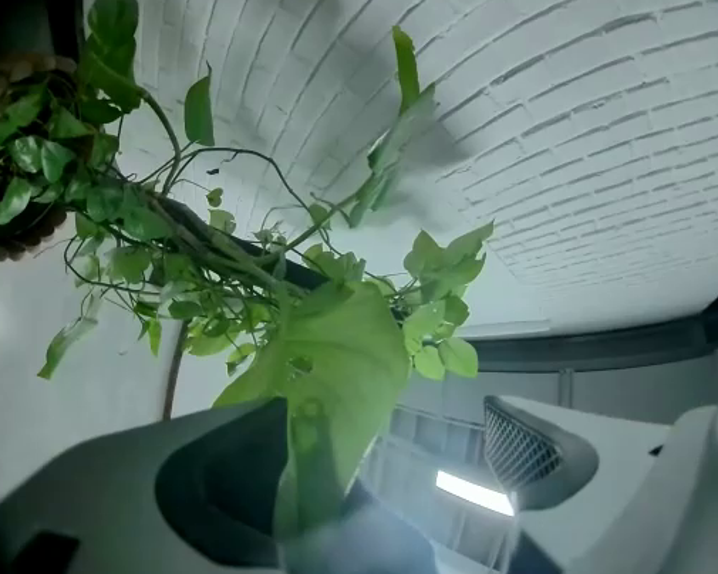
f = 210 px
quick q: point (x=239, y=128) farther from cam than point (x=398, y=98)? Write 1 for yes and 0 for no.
1
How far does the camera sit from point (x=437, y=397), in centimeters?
Around 226.1 cm.
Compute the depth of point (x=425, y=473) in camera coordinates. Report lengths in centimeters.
Around 220.8 cm.
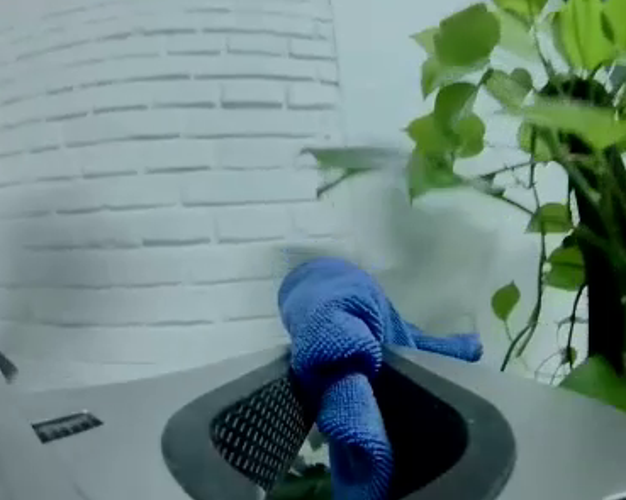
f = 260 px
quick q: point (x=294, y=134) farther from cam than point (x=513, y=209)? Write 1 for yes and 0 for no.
0
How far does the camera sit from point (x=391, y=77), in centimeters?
Around 52.0 cm.
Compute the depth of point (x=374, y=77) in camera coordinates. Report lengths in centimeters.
Around 51.1 cm.
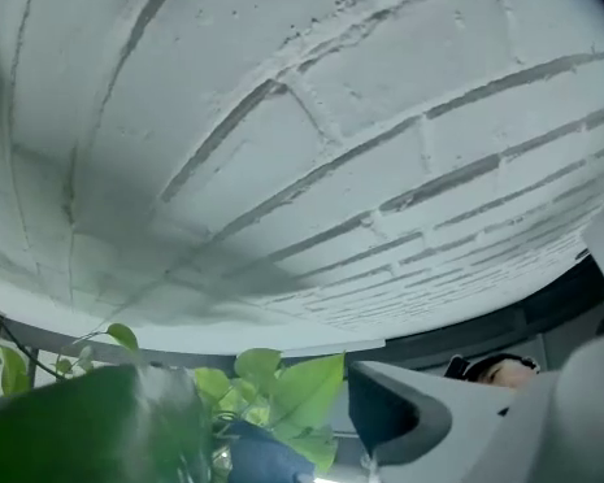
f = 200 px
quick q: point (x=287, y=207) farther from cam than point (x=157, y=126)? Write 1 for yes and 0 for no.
1
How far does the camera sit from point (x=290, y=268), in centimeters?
Around 25.6 cm.
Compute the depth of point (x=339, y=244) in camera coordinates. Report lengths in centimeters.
Around 22.3 cm.
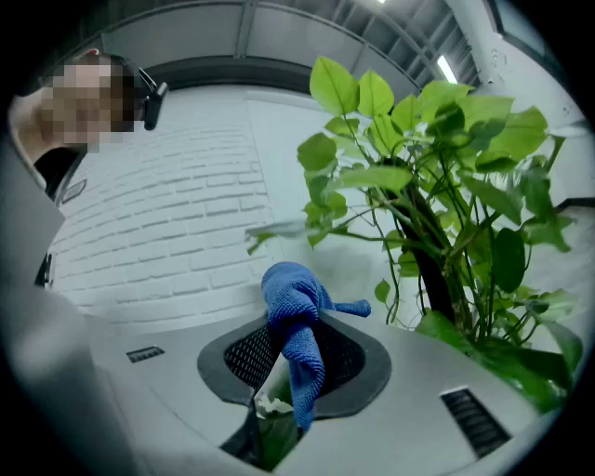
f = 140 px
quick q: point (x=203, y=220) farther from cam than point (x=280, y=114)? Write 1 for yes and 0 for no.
0
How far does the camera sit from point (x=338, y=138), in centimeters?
Around 34.9 cm.
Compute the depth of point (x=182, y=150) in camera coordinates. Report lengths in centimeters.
Around 54.3 cm.
